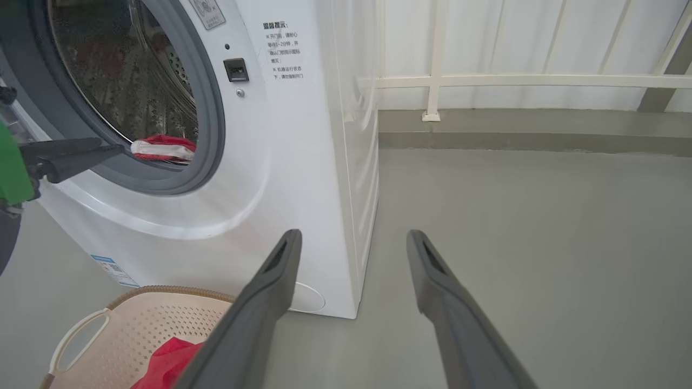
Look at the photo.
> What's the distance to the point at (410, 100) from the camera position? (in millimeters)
1239 millimeters, roughly.
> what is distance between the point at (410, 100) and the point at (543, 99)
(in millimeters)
That's roughly 586 millimeters.
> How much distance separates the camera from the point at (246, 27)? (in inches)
9 inches from the camera.
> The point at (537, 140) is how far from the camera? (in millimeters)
1002 millimeters, roughly.
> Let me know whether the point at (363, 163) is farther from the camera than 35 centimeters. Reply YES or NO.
YES
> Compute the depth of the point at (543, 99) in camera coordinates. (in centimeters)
Depth: 114 centimeters.
